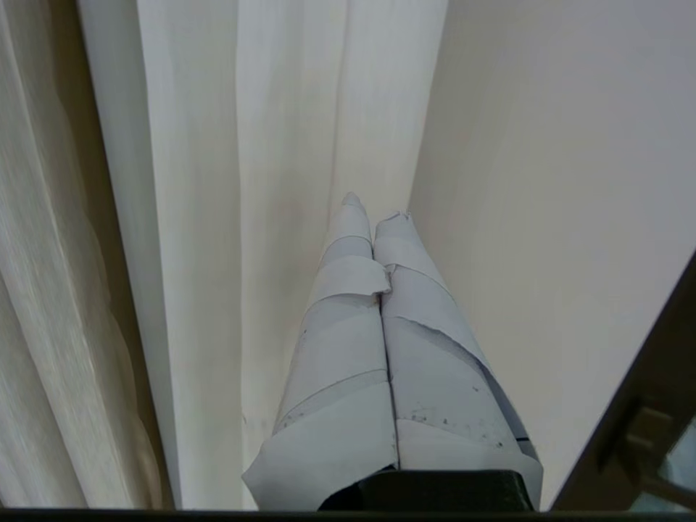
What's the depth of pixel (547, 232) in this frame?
0.373 m

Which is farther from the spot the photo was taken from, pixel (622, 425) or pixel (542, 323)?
Pixel (622, 425)

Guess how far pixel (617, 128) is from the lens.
0.330 m

